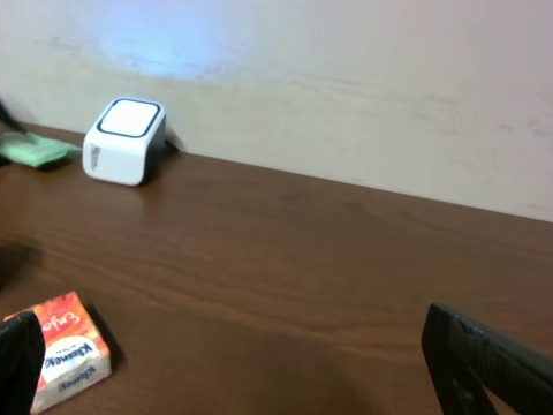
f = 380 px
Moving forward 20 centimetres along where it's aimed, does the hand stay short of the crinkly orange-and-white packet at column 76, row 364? no
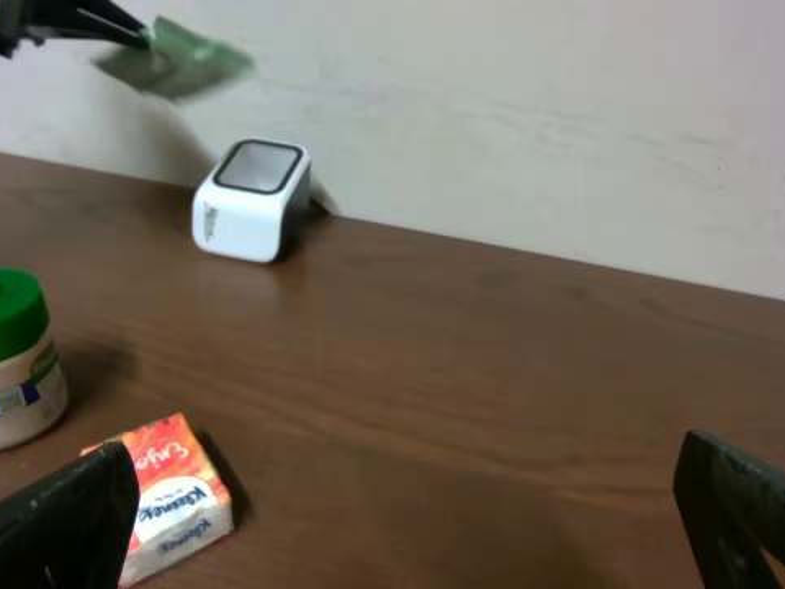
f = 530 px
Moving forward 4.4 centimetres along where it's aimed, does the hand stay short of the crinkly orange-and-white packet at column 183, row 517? yes
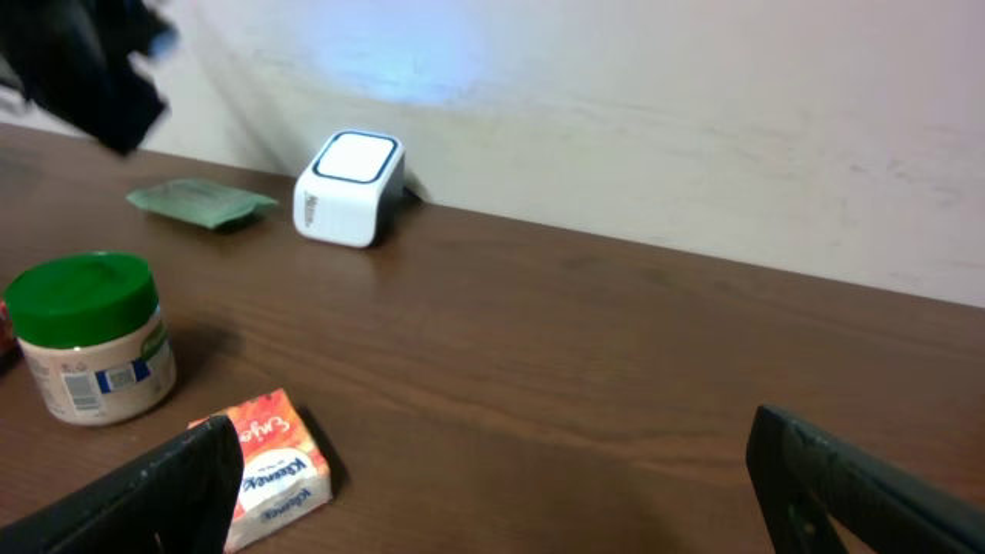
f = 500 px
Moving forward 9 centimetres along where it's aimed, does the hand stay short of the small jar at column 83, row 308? yes
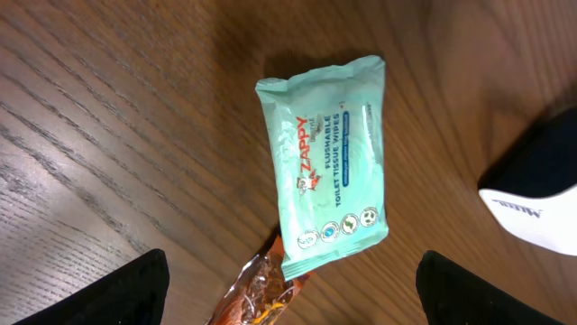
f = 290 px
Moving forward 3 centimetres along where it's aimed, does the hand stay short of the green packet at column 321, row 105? yes
